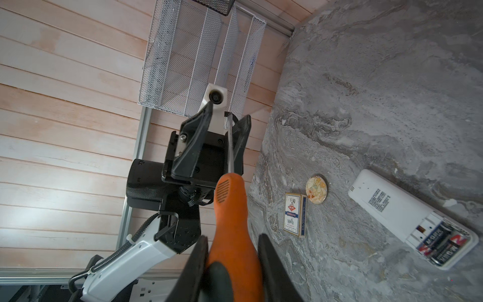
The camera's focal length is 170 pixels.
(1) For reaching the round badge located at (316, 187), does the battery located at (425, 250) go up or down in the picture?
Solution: up
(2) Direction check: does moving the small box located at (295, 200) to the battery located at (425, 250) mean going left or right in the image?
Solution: right
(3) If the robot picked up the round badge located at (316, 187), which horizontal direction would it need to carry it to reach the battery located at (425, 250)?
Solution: right
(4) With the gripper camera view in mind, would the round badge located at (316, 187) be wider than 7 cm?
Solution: no
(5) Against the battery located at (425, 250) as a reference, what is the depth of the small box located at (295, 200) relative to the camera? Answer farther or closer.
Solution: farther
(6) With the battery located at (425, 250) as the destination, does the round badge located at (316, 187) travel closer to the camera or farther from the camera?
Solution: closer
